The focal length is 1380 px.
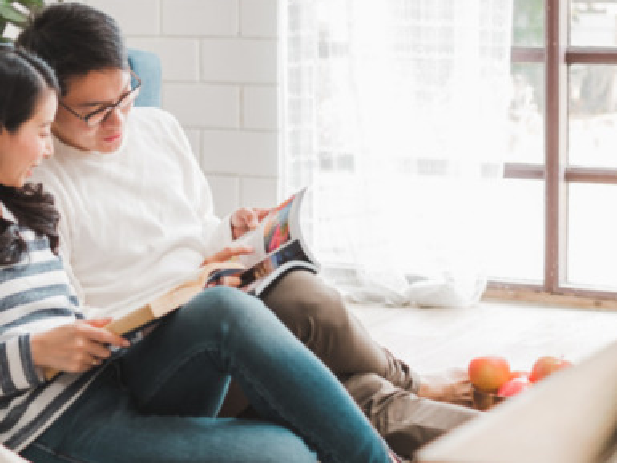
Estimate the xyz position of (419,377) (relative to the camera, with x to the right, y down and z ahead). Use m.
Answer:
(0.22, 0.29, 2.79)

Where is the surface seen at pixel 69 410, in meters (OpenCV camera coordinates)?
(-0.37, 0.28, 2.12)

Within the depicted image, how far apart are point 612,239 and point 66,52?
2240mm

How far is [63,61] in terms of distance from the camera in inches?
92.1

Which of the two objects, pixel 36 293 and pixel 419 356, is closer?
pixel 36 293

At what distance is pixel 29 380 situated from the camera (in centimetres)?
203

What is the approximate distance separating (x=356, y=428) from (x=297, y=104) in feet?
7.16

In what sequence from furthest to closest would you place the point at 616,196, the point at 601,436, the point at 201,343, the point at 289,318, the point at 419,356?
1. the point at 616,196
2. the point at 419,356
3. the point at 289,318
4. the point at 201,343
5. the point at 601,436

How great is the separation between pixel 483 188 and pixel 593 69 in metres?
0.49

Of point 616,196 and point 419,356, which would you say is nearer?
point 419,356

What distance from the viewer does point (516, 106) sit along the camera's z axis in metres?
4.15

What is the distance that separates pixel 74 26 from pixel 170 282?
477 millimetres

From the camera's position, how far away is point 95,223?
240 centimetres

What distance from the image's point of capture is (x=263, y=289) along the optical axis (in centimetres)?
242

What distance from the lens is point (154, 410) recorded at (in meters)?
2.18

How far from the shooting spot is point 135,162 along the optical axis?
8.23ft

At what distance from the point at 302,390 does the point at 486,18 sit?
2077mm

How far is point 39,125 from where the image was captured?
2.14 meters

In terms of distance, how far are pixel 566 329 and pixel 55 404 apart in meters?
2.00

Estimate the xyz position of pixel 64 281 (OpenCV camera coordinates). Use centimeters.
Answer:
(-39, 8, 220)

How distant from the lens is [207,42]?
4257mm

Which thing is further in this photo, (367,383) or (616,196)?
(616,196)

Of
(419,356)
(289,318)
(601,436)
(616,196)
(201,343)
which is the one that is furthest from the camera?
(616,196)
